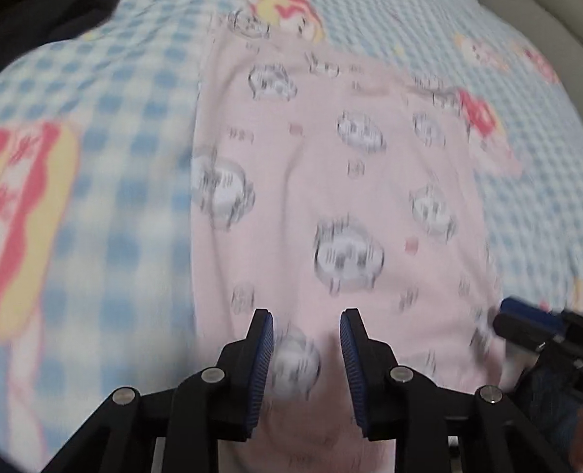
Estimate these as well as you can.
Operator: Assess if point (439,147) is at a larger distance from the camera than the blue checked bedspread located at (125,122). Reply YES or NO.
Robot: YES
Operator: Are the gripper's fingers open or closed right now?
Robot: The gripper's fingers are open, with a gap between them.
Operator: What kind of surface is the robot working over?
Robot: It is working over a blue and white checked fabric, which looks like bedding.
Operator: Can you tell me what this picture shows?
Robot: A black gripper is held over a pale pink piece of cloth with a small white and grey print, which lies on blue and white checked fabric.
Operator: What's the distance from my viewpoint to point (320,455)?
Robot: The distance from the camera to point (320,455) comes out to 0.128m.
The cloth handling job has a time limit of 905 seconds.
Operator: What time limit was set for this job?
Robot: 905 seconds
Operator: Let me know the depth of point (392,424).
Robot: The scene depth at point (392,424) is 0.065m.
